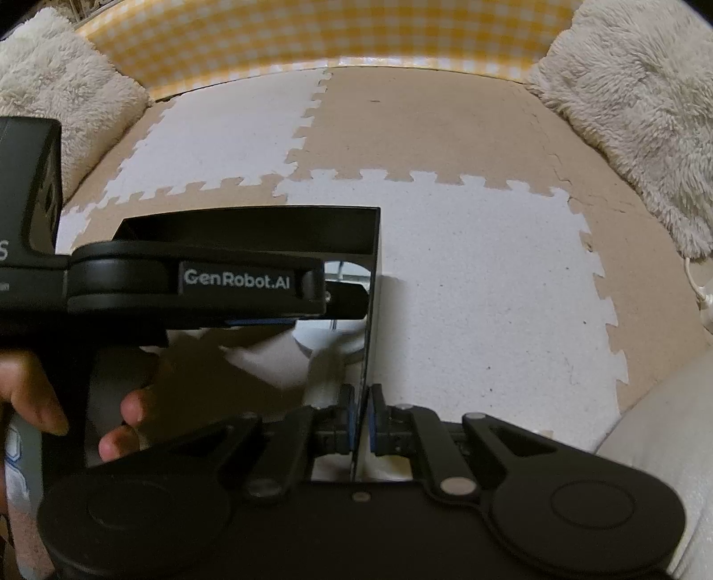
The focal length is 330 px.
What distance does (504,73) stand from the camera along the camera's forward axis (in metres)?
0.392

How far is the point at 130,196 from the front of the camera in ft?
1.035

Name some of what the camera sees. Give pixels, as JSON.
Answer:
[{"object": "box", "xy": [372, 286]}]

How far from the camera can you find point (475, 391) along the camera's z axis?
0.646 feet

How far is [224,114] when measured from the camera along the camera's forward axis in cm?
37.9

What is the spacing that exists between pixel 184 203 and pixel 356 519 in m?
0.341

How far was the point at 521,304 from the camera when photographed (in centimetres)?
22.3

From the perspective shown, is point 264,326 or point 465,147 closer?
point 264,326

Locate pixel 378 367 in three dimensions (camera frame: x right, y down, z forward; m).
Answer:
(0.009, 0.037, 0.208)

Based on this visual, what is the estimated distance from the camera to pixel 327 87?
389 millimetres

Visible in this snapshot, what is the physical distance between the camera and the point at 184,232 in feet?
0.669

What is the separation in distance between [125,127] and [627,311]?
743 mm

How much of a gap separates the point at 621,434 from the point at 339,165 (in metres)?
0.327

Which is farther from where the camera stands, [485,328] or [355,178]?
[355,178]

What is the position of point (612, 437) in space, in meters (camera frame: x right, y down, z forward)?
(0.162, 0.083, 0.159)

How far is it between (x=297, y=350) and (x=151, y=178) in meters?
0.313

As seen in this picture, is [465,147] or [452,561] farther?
[465,147]

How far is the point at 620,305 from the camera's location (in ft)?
0.710
